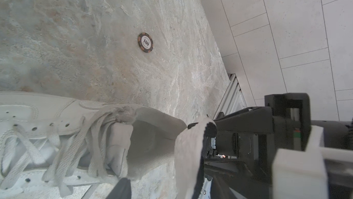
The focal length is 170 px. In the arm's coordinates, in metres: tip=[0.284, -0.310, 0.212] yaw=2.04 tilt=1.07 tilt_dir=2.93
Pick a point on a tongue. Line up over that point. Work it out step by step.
Tongue: pixel (119, 144)
Going straight down, the gripper lands at: (104, 168)
Error right in the image ≈ 0.009 m
Error up in the image ≈ 0.017 m
Image right, in the arm's axes = (cos(yaw), sin(yaw)) = (cos(2.04), sin(2.04)) = (-0.452, 0.892)
Image up, in the arm's axes = (-sin(yaw), cos(yaw)) = (-0.892, -0.452)
Move = error right × image right + error up × image up = 0.009 × (-0.452, 0.892) + 0.017 × (-0.892, -0.452) = (-0.019, 0.000) m
Goal = tip + move = (0.284, -0.310) + (-0.019, 0.000) = (0.265, -0.310) m
Length of the move = √((-0.019)² + 0.000²) = 0.019 m
Lined up to begin with (within 0.02 m)? 0.019 < 0.02, so yes
